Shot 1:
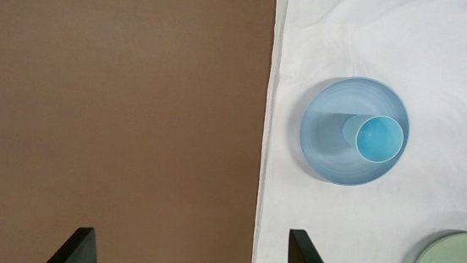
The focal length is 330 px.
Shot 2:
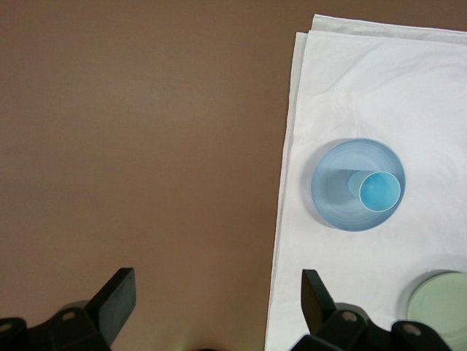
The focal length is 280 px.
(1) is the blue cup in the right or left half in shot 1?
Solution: right
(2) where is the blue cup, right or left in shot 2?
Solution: right
